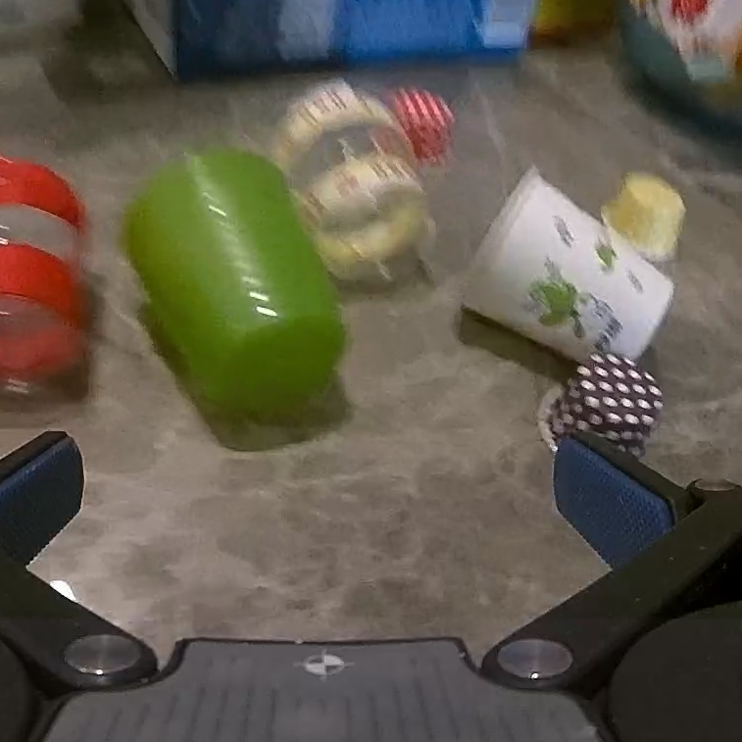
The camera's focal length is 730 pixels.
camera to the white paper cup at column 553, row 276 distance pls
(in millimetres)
Depth: 288 mm.
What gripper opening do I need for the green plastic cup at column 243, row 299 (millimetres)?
I'd estimate 66 mm.
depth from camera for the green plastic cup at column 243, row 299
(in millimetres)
Looks like 247 mm.
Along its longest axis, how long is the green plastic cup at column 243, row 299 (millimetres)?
around 102 mm
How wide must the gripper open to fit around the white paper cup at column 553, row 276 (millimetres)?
56 mm wide.
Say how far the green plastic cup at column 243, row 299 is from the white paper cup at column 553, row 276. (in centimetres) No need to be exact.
approx 13 cm
